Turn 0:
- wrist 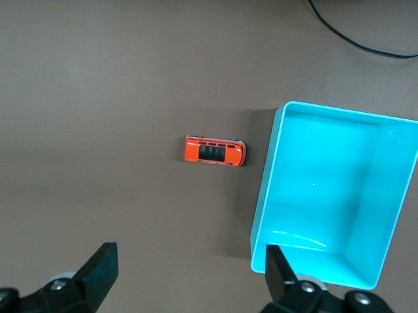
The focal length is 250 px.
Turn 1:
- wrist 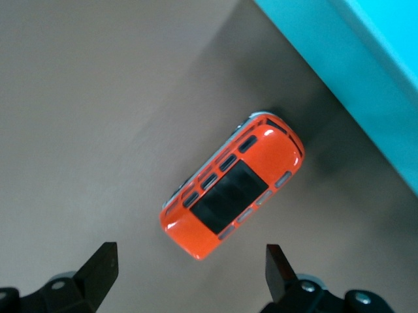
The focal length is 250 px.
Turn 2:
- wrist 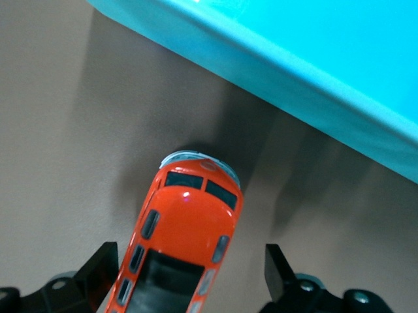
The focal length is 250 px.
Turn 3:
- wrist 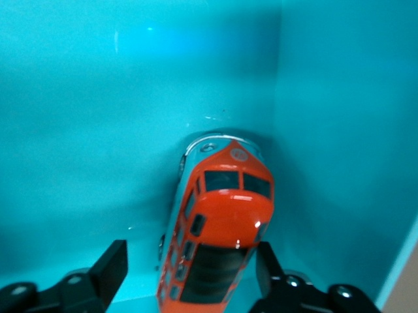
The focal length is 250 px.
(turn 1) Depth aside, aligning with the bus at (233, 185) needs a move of 2.6 cm to the right and 4.0 cm up.
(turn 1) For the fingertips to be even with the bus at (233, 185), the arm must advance 1.2 cm.
